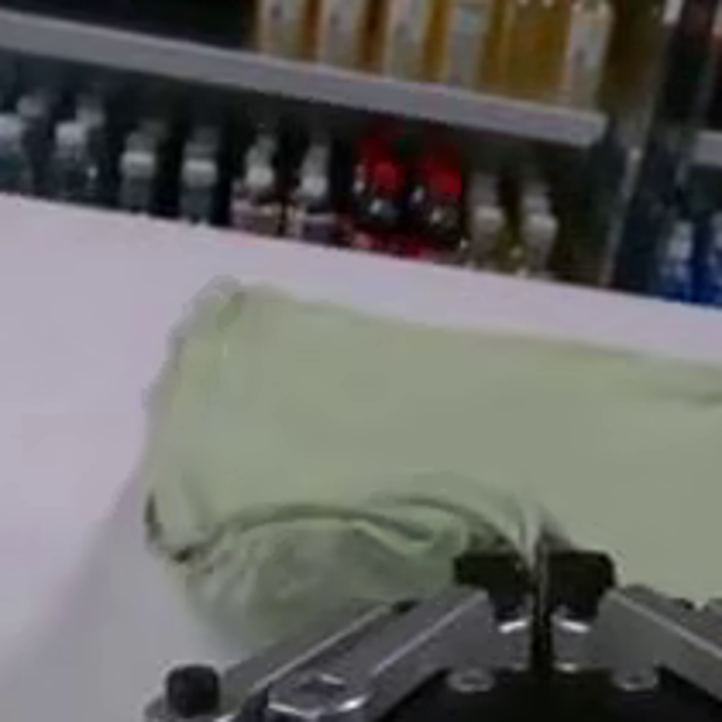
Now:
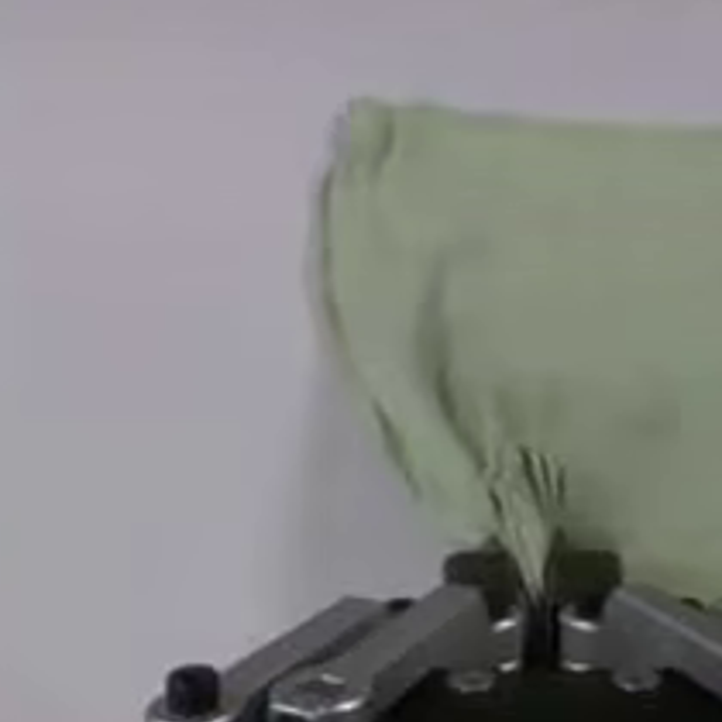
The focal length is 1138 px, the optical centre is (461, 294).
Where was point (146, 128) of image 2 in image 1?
[39, 406]
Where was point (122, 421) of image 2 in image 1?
out of view
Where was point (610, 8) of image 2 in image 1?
[499, 316]
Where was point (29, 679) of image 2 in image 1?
out of view
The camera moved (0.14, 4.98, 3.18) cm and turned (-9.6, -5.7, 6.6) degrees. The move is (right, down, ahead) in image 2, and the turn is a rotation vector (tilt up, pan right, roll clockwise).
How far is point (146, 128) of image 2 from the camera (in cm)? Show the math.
Same point in image 1: (39, 406)
Lens distortion: small
Corrected for the turn = (39, 406) rotated by (9.6, 5.7, -6.6) degrees = (170, 254)
Disparity in y = 254 - 128 = 126 px
Pixels from centre = 254 - 294 = -40 px
Depth = (focal length · move down - pixels from centre · move ahead) / disparity = (1138 · 4.98 - (-40) · 3.18) / 126 = (5667.24 - (-127.2)) / 126 = 5794.44 / 126 = 46.0 cm
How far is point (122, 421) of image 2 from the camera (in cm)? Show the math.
Same point in image 1: out of view, so can't triangulate
Depth by eye ≈ 31.3 cm
